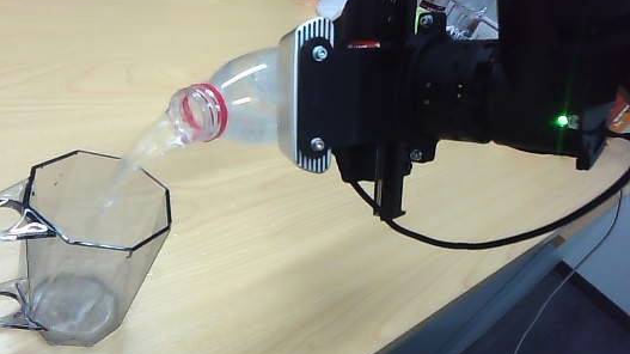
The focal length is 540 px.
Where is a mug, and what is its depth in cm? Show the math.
Location: (92, 225)
Endpoints: (31, 329), (90, 153)
Size in pixels = sqrt((90 - 31)^2 + (329 - 153)^2) = 186 px
Physical size ≈ 11.2 cm
Distance = focal length * physical size / size in pixels = 540 * 11.2 / 186 = 32.5 cm
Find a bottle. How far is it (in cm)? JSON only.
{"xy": [471, 16], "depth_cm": 109.3}
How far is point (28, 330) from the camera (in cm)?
34.2
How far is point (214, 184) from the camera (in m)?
0.518
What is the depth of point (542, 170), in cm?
85.0
